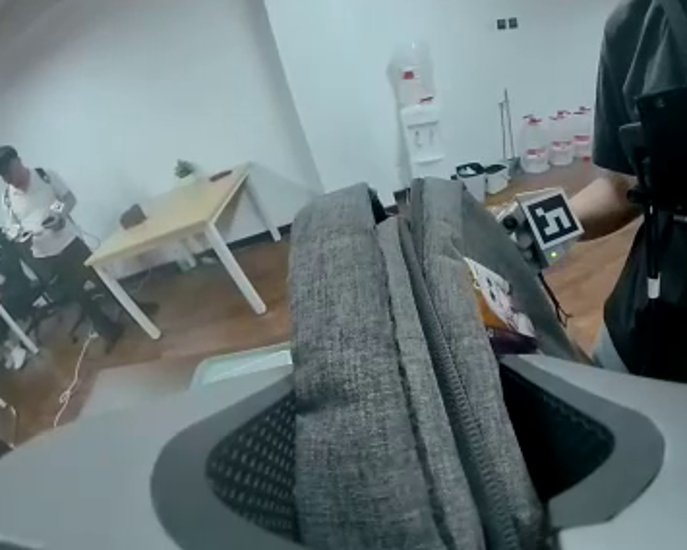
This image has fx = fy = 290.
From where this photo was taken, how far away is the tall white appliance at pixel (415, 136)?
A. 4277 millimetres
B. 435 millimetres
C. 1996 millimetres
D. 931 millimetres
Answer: C
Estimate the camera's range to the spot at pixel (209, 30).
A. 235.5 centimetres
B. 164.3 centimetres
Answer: B
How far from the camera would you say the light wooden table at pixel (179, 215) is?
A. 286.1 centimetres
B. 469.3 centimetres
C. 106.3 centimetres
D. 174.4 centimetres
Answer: D
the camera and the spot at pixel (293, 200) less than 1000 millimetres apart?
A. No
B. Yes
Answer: A
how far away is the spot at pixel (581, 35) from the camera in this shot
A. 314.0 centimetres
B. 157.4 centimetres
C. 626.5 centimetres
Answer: B
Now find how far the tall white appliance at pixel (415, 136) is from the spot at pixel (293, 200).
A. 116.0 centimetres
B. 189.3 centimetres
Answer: A
